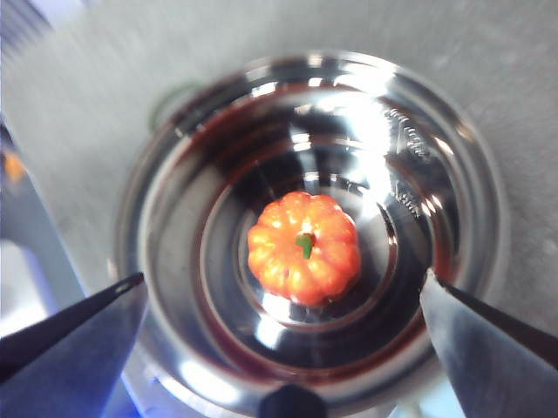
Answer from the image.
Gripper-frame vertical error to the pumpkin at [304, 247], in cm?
down: 4.5 cm

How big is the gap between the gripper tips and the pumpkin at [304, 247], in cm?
12.5 cm

